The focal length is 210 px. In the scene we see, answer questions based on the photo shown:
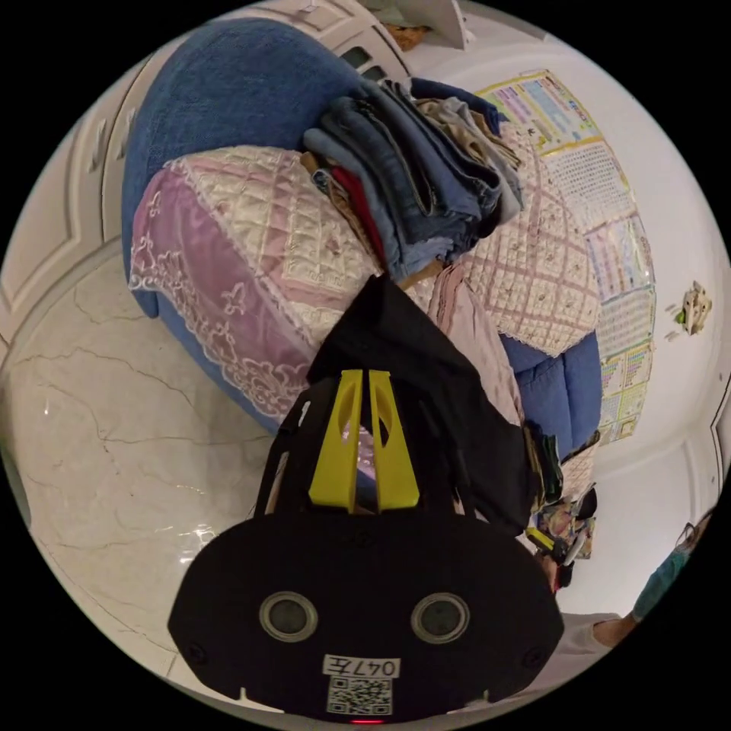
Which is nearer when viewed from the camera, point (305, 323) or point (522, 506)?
point (305, 323)

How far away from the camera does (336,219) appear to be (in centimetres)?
42.6

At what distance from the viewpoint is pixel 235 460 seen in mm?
870

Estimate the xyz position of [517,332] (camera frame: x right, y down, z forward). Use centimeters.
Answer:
(77.6, -21.5, 96.2)

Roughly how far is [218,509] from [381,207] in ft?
4.329

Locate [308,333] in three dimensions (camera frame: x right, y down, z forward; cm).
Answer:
(-10.0, -6.5, 33.5)

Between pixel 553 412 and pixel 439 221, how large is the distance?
5.045ft

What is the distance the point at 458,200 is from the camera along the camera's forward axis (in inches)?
13.34

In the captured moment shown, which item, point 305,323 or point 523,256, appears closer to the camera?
point 305,323

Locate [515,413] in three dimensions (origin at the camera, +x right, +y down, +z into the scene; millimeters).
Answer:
(933, 253, 1173)

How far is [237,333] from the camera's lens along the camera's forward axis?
1.068ft

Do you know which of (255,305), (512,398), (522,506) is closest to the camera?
(255,305)

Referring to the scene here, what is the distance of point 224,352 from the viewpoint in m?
0.359

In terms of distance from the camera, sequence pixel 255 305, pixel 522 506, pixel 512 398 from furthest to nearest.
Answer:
pixel 512 398 → pixel 522 506 → pixel 255 305

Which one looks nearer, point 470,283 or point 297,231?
point 297,231

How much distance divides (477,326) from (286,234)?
84.4 cm

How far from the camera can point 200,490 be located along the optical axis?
0.729 m

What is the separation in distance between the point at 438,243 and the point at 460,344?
0.350m

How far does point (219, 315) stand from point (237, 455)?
840 millimetres

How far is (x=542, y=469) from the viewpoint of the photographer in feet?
3.330

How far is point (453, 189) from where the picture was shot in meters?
0.320

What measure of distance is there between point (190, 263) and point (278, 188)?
0.773 feet

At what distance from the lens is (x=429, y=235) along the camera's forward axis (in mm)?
423
